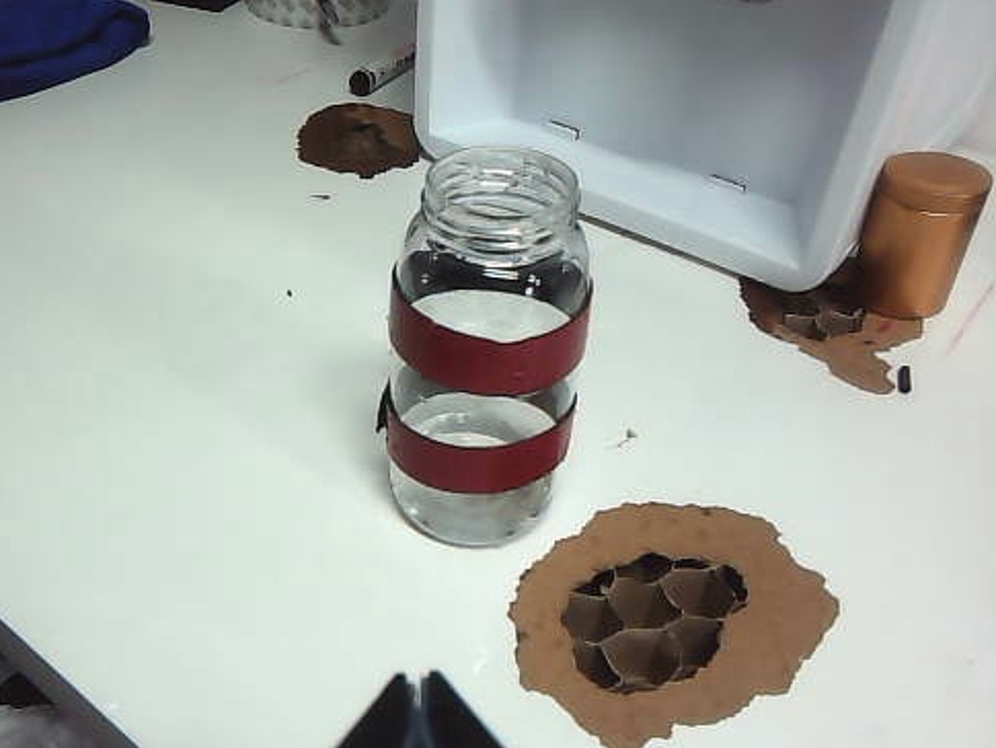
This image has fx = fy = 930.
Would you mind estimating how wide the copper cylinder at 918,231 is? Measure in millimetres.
Roughly 48mm.
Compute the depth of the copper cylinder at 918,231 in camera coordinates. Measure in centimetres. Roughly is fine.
43cm from the camera.
